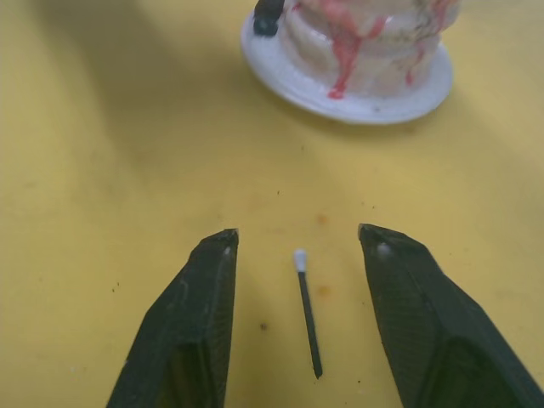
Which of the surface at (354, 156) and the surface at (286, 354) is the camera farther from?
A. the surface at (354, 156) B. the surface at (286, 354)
A
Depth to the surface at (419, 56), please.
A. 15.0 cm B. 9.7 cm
A
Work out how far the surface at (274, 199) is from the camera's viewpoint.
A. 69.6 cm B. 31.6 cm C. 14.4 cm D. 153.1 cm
C
